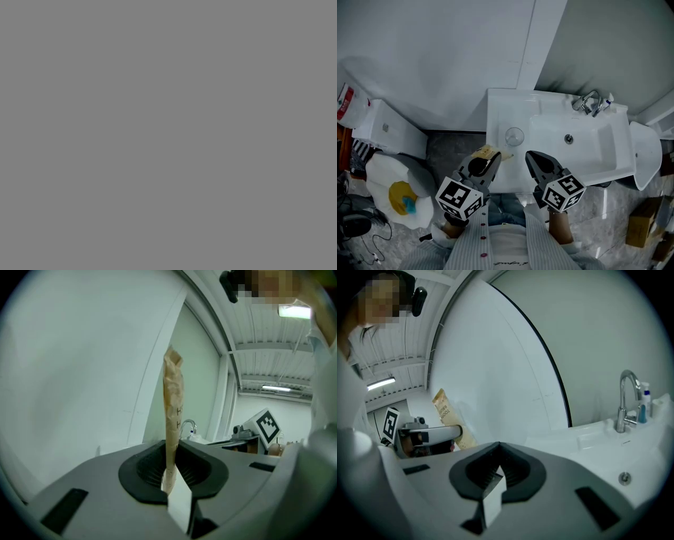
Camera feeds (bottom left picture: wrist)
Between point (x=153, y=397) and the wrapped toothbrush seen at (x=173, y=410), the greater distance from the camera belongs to point (x=153, y=397).
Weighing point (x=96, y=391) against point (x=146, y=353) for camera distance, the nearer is point (x=96, y=391).
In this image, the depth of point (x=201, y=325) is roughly 1011 mm.
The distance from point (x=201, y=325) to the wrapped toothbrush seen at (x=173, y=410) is 1692 mm.
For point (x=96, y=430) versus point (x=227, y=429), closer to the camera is point (x=96, y=430).
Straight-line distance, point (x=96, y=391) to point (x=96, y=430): 181 mm.
